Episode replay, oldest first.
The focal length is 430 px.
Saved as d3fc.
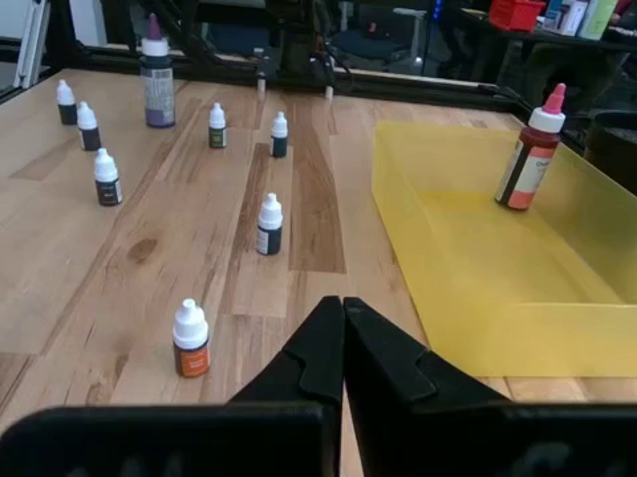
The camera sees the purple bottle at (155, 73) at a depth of 477 mm.
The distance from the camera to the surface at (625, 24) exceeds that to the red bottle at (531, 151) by 2180 mm.
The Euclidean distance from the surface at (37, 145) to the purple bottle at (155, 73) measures 150 mm.
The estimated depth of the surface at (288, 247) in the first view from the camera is 349 mm.
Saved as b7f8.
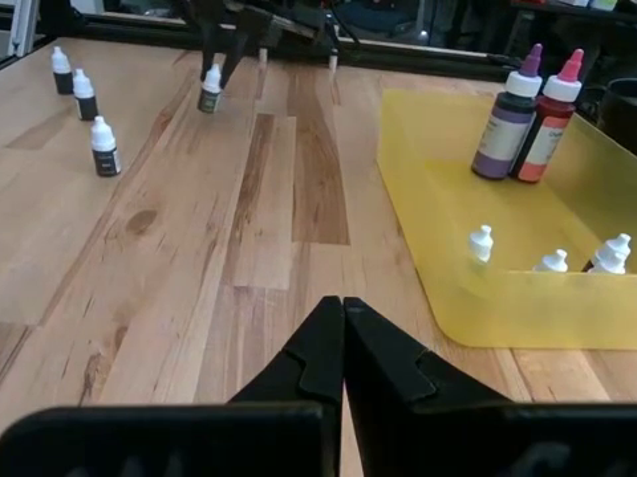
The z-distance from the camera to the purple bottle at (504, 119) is 400 mm.
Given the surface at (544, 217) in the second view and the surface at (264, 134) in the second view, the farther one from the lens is the surface at (264, 134) in the second view.
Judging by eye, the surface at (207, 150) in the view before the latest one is 482 mm from the camera.
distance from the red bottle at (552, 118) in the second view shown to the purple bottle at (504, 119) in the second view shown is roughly 42 mm
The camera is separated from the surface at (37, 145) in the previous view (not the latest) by 443 mm.
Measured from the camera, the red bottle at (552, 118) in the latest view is 399 mm away.
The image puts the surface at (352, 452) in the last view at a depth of 191 mm.
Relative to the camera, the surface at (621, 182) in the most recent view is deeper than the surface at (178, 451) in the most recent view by 319 mm.
